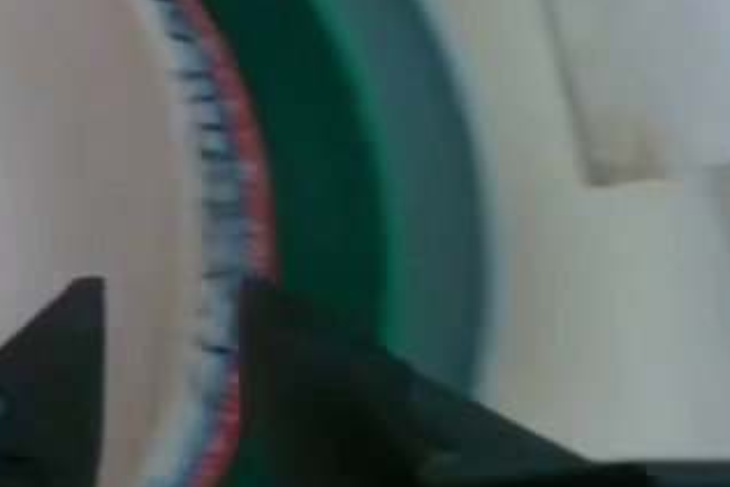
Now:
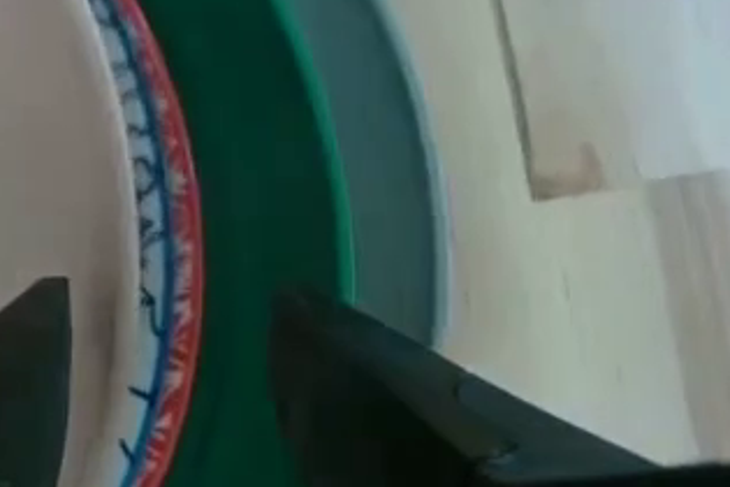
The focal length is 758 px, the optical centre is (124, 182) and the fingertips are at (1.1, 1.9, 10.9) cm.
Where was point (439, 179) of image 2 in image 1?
[488, 172]
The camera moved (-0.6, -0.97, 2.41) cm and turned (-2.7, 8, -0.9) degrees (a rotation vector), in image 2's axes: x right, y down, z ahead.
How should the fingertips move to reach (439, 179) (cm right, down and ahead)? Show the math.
In image 1: (488, 172)
Lens distortion: small
Corrected for the turn = (488, 172) rotated by (2.7, -8, 0.9) degrees = (366, 142)
Parallax in x = 366 - 439 = -73 px
Pixels from centre = 366 - 124 = 242 px
Depth = (focal length × move right - pixels from centre × move ahead) / parallax = (758 × (-0.6) - 242 × 2.41) / (-73) = (-454.8 - 583.22) / (-73) = -1038.02 / (-73) = 14.2 cm
Right of the camera = (x - centre x) × depth / focal length = (439 - 124) × 14.2 / 758 = 5.9 cm
Down from the camera = (y - centre y) × depth / focal length = (179 - 182) × 14.2 / 758 = -0.1 cm
Offset = (right, down, depth) - fingertips = (5.9, -0.1, 14.2) - (1.1, 1.9, 10.9) = (4.8, -2.0, 3.3) cm
Between the fingers? no
